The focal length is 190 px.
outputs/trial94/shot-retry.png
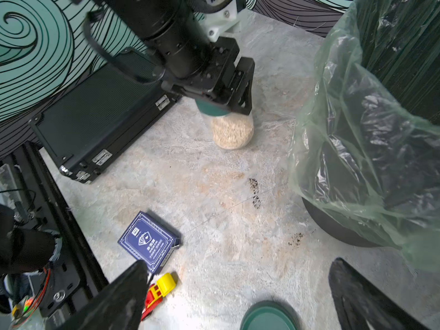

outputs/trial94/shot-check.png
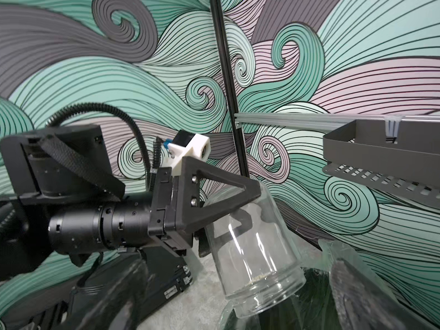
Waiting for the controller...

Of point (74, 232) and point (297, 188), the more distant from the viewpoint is point (297, 188).
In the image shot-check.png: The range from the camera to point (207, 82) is 69.7 centimetres.
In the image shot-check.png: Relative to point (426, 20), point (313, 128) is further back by 23.1 centimetres.
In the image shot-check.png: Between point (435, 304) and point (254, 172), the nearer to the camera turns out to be point (435, 304).
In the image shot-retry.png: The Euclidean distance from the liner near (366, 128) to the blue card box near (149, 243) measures 33.2 centimetres.
